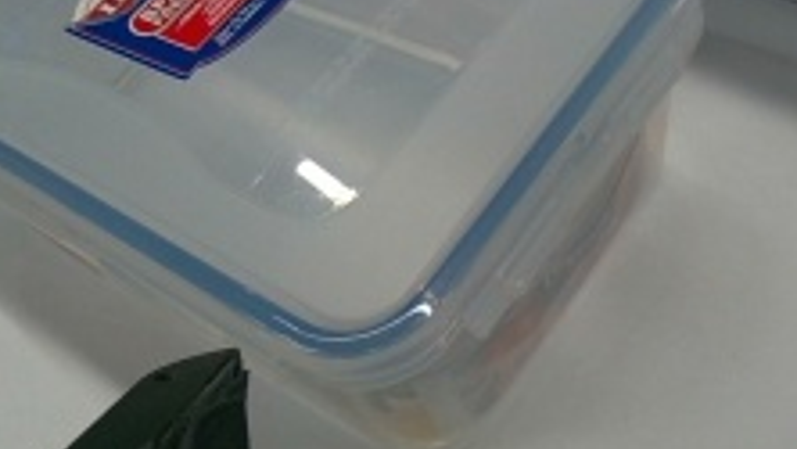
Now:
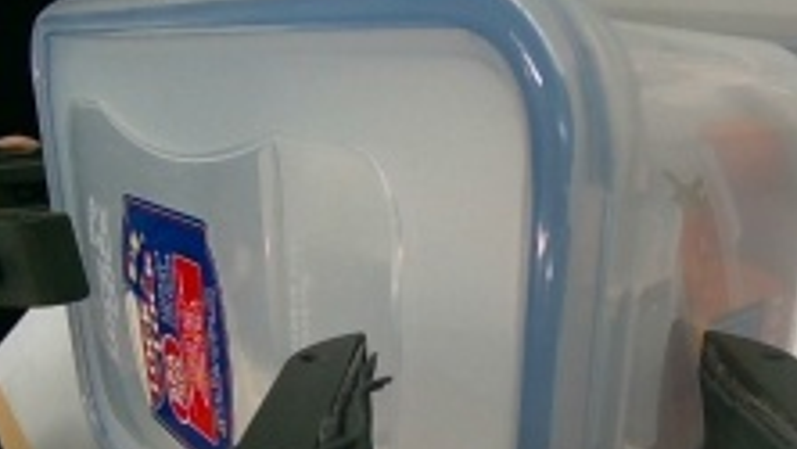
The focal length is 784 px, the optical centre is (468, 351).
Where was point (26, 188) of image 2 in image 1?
out of view
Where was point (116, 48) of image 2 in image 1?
out of view
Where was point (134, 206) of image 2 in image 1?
out of view
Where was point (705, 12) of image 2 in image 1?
out of view
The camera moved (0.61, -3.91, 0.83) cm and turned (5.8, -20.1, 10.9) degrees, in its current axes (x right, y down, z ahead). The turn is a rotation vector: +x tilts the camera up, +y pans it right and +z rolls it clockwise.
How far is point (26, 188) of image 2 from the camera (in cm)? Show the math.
Same point in image 1: out of view, so can't triangulate
Estimated depth ~ 25.4 cm
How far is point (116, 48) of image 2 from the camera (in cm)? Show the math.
Same point in image 1: out of view, so can't triangulate
Estimated depth ~ 18.5 cm
